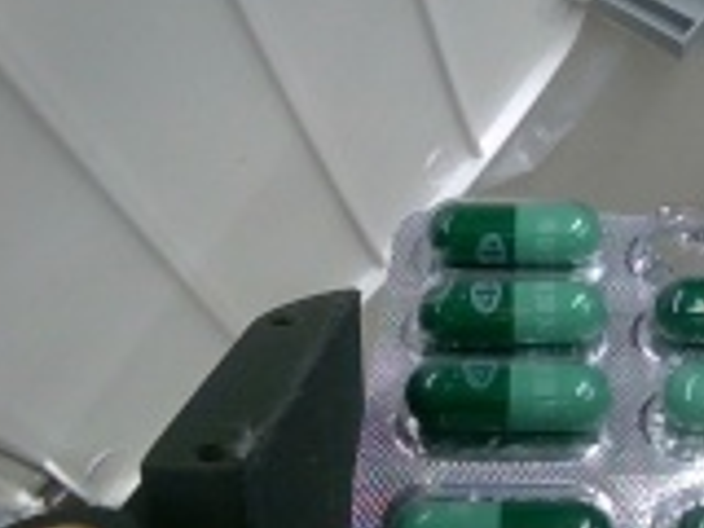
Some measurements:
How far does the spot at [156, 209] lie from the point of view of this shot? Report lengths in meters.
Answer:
0.159 meters
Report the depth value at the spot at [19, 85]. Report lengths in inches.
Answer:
5.2 inches
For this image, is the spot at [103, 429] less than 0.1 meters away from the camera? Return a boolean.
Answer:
False
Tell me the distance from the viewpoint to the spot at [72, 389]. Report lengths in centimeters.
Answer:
16.5 centimeters
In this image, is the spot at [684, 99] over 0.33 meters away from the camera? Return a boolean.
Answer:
False
